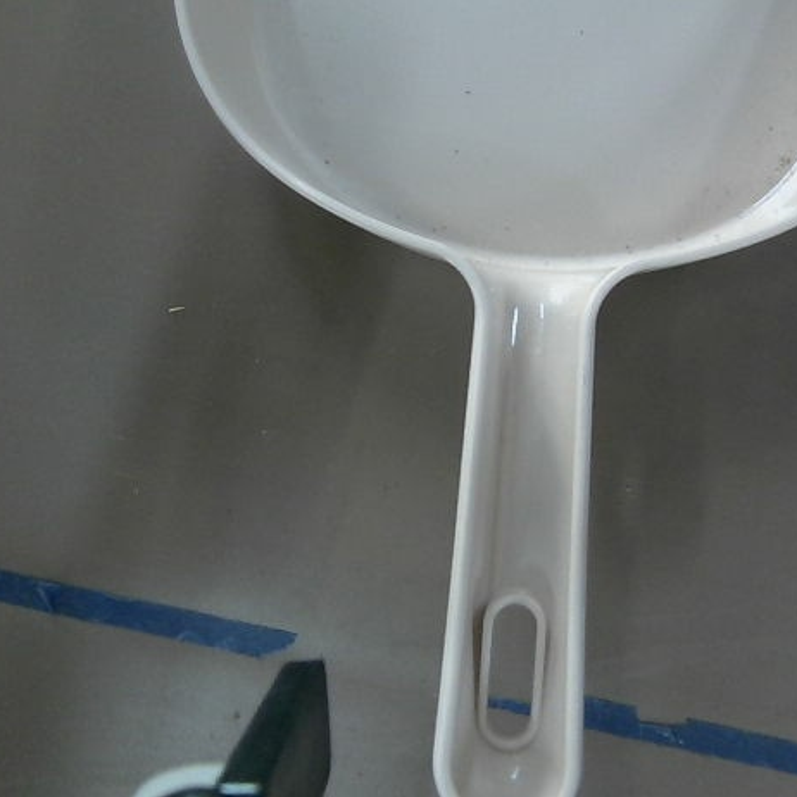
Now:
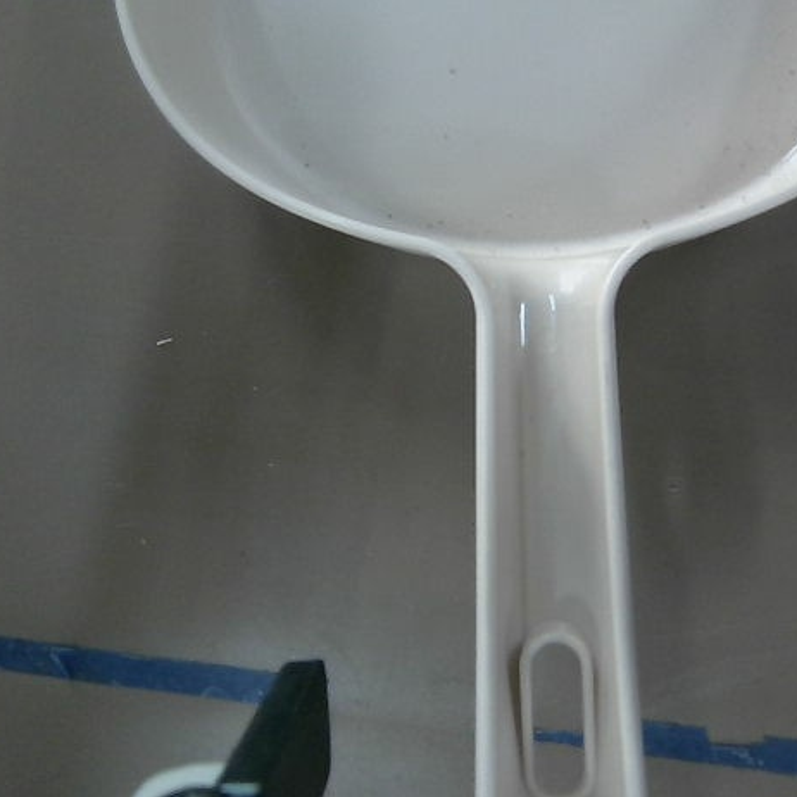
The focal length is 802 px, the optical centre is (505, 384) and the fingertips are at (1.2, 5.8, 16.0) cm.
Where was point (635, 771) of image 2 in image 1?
[575, 722]
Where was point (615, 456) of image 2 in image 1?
[584, 450]
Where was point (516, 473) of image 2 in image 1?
[500, 455]
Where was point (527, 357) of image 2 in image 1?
[514, 357]
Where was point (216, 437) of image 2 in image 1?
[216, 402]
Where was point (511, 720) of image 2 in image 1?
[471, 669]
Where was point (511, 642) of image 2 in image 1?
[477, 601]
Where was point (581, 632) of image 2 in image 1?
[539, 599]
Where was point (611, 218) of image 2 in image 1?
[598, 240]
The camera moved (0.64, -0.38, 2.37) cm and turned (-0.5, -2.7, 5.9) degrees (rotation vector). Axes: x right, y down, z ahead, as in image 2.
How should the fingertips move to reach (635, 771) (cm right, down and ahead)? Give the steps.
Same point in image 1: (575, 722)
Lens distortion: small
Without the rotation = (575, 722) rotated by (0.5, 2.7, -5.9) degrees = (647, 705)
Shift in y = 705 − 771 = -66 px
Pixels from centre = 705 − 384 = 321 px
Depth = (focal length × move down − pixels from centre × move ahead) / shift = (802 × (-0.38) − 321 × 2.37) / (-66) = (-304.76 − 760.77) / (-66) = -1065.53 / (-66) = 16.1 cm
Right of the camera = (x − centre x) × depth / focal length = (635 − 505) × 16.1 / 802 = 2.6 cm
Down from the camera = (y − centre y) × depth / focal length = (771 − 384) × 16.1 / 802 = 7.8 cm
From the fingertips = (right, down, depth) − fingertips = (2.6, 7.8, 16.1) − (1.2, 5.8, 16.0) = (1.4, 2.0, 0.1) cm
Would the fingertips close on that exact spot? no
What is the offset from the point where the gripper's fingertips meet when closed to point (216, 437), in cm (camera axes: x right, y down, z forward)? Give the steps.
Same point in image 1: (216, 402)
Lens distortion: small
Without the rotation = (216, 402) rotated by (0.5, 2.7, -5.9) degrees = (261, 422)
Shift in x = 261 − 216 = 45 px
Pixels from centre = 261 − 505 = -244 px
Depth = (focal length × move right − pixels from centre × move ahead) / shift = (802 × 0.64 − (-244) × 2.37) / 45 = (513.28 − (-578.28)) / 45 = 1091.56 / 45 = 24.3 cm
Right of the camera = (x − centre x) × depth / focal length = (216 − 505) × 24.3 / 802 = -8.8 cm
Down from the camera = (y − centre y) × depth / focal length = (437 − 384) × 24.3 / 802 = 1.6 cm
From the fingertips = (right, down, depth) − fingertips = (-8.8, 1.6, 24.3) − (1.2, 5.8, 16.0) = (-10.0, -4.2, 8.3) cm
Would the fingertips close on that exact spot? no
